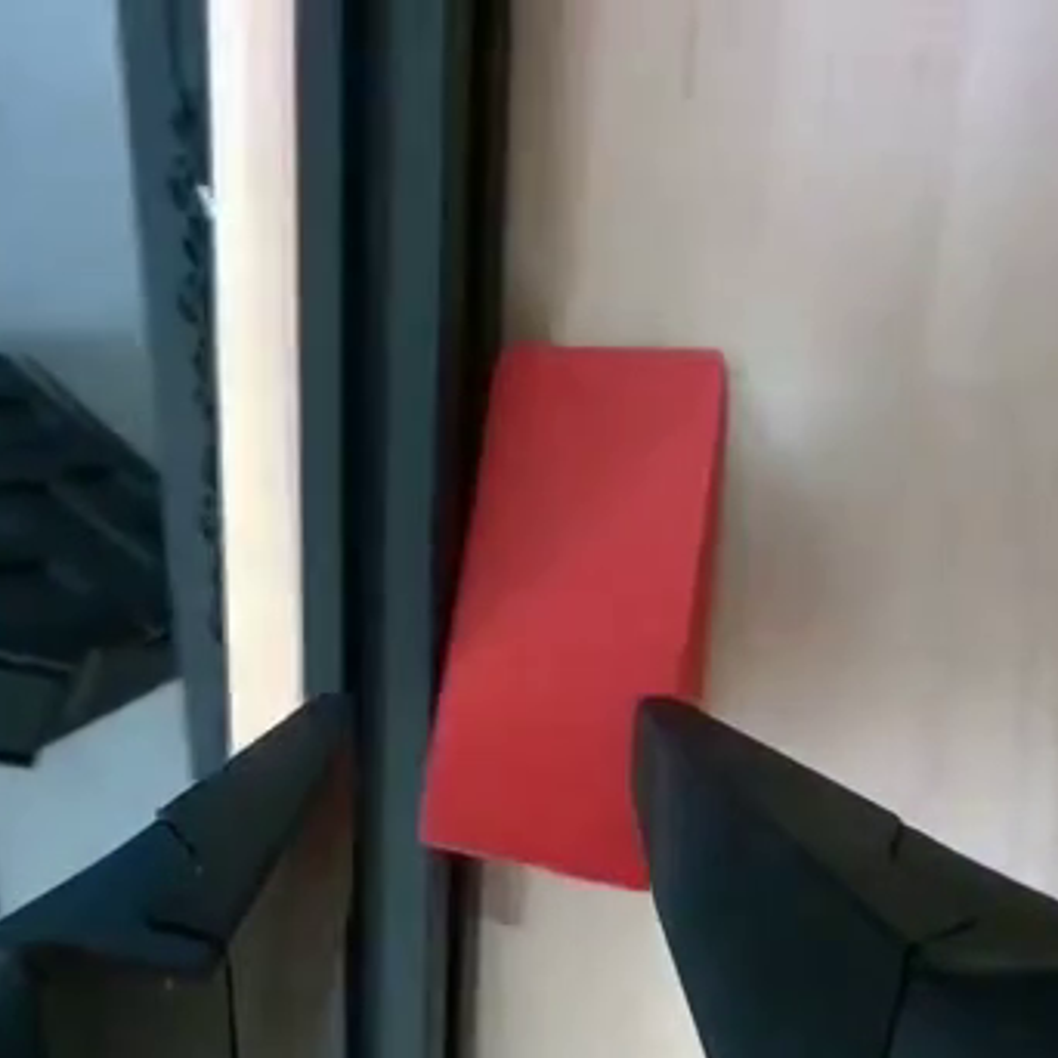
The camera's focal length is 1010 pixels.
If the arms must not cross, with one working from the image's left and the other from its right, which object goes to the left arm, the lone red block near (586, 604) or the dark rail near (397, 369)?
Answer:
the dark rail
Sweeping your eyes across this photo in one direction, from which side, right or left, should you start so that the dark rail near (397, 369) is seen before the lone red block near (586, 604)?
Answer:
left
